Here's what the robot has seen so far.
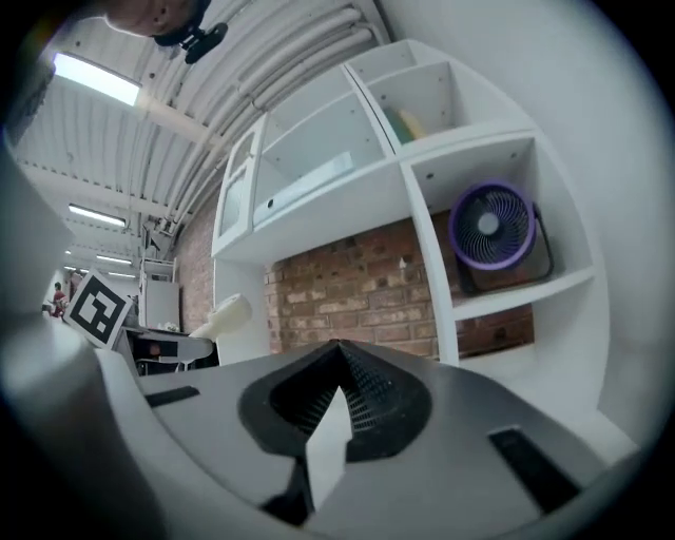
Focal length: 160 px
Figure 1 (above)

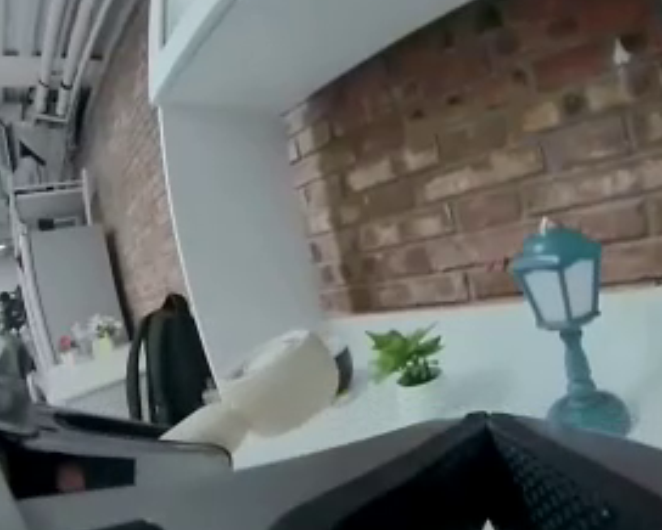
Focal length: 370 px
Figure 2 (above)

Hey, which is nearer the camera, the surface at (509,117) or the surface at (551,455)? I'd say the surface at (551,455).
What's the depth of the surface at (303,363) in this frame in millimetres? Estimated at 233mm.
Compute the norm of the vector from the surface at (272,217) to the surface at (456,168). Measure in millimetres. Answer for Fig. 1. That's roughly 429mm.
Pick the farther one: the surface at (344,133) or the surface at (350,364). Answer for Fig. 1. That's the surface at (344,133).
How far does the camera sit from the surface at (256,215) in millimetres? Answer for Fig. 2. It's about 731mm away.
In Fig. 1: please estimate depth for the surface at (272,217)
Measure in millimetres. 395mm.
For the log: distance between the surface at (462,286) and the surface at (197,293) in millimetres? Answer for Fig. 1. My estimate is 2231mm.
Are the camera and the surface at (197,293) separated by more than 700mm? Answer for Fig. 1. yes
